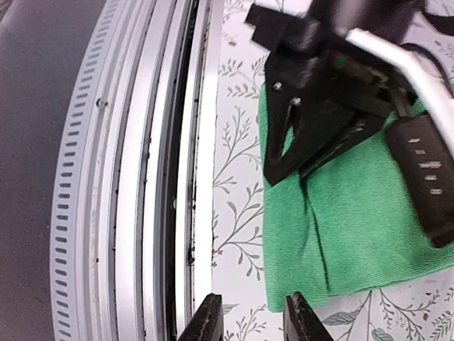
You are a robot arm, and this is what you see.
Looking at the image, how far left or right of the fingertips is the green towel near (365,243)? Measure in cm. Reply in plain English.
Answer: With respect to the gripper tips, the lateral displacement of the green towel near (365,243) is 7.9 centimeters right.
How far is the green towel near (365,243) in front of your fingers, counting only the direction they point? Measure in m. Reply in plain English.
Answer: Looking down the gripper's axis, the fingertips are behind the green towel near (365,243) by 0.066 meters.
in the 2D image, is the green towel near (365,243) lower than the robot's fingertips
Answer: No.
